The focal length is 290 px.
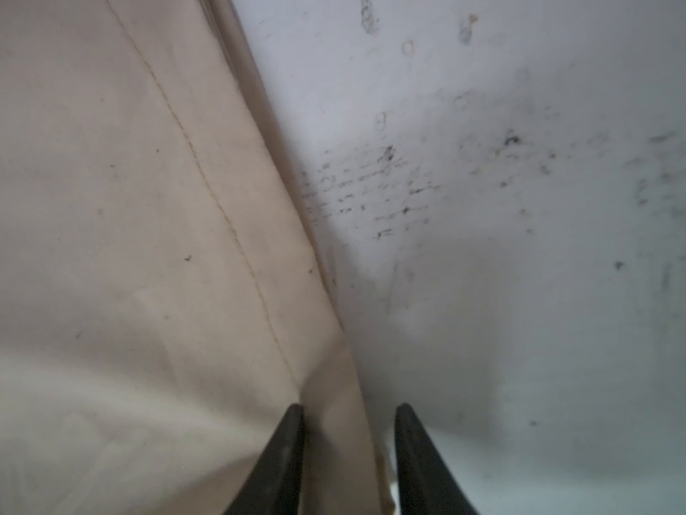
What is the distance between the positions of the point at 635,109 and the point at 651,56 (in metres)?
0.013

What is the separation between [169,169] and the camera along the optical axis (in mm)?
100

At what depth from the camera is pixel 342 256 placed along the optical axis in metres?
0.100

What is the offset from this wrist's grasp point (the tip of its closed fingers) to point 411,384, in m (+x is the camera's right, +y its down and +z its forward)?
(0.022, -0.008, 0.004)

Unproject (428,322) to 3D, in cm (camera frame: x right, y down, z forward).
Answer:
(2.8, 2.0, 9.5)

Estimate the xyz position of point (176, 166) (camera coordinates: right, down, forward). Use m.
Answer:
(-0.057, -0.029, 0.100)

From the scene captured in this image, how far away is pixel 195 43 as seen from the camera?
0.324ft

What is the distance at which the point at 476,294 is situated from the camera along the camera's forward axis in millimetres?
91

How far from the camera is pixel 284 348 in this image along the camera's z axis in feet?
0.334

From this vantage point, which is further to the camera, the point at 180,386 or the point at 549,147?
the point at 180,386

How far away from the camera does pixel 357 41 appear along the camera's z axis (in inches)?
3.64

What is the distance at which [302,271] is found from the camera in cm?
10.0

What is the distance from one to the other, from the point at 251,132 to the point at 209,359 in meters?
0.076

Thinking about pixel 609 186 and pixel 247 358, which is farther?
pixel 247 358

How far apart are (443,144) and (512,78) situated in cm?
2.5

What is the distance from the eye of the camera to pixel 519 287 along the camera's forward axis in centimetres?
8.8

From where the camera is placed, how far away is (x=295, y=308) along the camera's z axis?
3.95 inches

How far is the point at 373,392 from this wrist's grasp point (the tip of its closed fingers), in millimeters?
13

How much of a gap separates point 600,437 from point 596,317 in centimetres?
3.4

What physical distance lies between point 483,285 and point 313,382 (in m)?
0.064

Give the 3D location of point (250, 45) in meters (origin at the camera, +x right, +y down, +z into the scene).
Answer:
(-0.032, -0.068, 0.099)

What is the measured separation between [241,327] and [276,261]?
2.5 centimetres

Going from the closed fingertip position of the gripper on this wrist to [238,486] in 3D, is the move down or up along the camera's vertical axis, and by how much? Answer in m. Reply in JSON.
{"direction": "down", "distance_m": 0.030}

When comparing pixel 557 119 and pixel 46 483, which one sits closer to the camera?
pixel 557 119

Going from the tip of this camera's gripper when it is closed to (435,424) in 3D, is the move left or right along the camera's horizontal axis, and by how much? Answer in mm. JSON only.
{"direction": "right", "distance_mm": 30}
